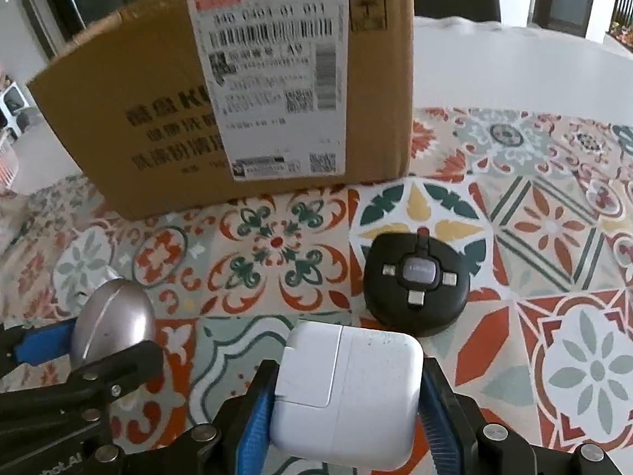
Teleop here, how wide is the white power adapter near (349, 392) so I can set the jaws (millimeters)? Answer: Approximately 43 millimeters.
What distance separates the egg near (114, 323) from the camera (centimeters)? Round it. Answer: Estimated at 13 centimeters.
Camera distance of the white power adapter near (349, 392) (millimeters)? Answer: Looks like 96 millimeters.
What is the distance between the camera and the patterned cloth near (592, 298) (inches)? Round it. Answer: It's about 7 inches away.
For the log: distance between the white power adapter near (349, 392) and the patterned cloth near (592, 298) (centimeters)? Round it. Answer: roughly 17 centimeters
